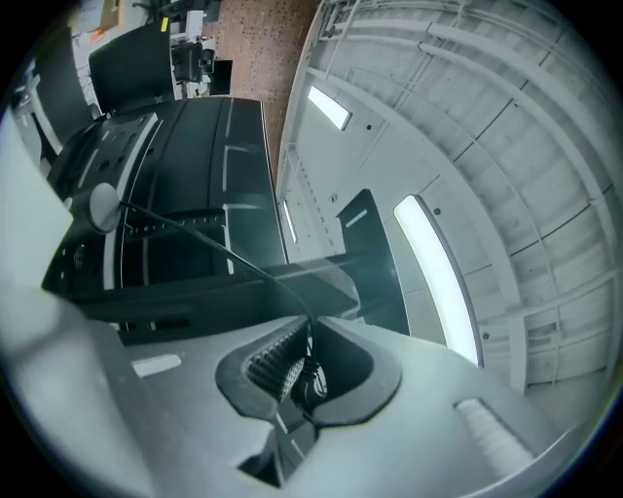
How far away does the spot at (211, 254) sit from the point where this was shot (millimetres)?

198mm

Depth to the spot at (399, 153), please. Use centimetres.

102.7cm

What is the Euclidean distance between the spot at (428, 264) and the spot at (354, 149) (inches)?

57.5in

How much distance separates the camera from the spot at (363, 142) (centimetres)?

133.7cm

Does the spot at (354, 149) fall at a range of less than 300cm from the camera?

yep

